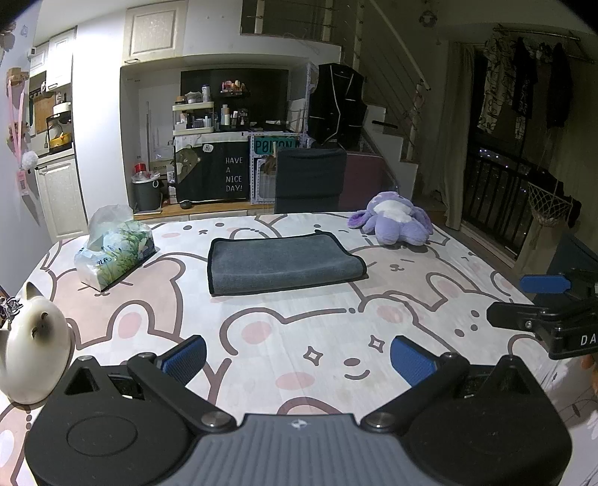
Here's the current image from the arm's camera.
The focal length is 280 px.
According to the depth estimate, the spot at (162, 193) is 2.15 meters from the camera.
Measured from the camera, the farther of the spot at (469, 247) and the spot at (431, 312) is the spot at (469, 247).
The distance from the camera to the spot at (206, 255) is 0.57 meters.
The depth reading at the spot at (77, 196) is 1.69 meters.
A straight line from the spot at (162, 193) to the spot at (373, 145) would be 1.86 meters long.
